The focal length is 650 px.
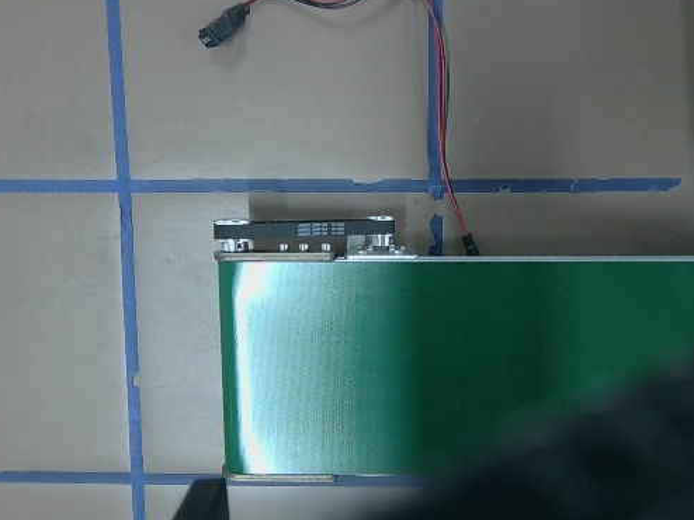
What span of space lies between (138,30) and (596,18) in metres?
0.340

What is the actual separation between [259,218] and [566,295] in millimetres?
234

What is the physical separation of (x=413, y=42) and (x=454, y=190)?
0.114 meters

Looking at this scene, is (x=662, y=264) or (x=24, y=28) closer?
(x=662, y=264)

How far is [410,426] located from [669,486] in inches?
8.71

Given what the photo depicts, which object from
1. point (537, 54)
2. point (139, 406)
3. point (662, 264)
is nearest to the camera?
point (662, 264)

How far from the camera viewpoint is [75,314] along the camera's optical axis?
0.524m

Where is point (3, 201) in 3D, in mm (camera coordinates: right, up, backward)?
(-267, 45, -515)

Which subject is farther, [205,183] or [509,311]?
[205,183]

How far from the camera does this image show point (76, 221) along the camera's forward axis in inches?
20.24

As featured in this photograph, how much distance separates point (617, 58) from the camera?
0.475m

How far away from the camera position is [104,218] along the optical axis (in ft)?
1.682

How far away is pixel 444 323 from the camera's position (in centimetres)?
43.6

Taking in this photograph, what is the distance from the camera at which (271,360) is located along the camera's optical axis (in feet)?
1.462

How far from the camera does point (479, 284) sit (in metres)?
0.431

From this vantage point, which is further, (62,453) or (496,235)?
(62,453)

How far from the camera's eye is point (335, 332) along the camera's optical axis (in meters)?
0.441

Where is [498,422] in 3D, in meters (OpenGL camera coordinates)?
(0.103, -0.111, -0.442)

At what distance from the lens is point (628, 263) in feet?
1.388

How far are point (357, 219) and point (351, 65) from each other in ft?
0.397

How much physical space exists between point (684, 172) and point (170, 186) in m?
0.391

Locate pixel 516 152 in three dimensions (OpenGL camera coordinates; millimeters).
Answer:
(128, 81, -488)

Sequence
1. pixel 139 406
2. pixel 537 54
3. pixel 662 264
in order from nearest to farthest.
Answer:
pixel 662 264 → pixel 537 54 → pixel 139 406
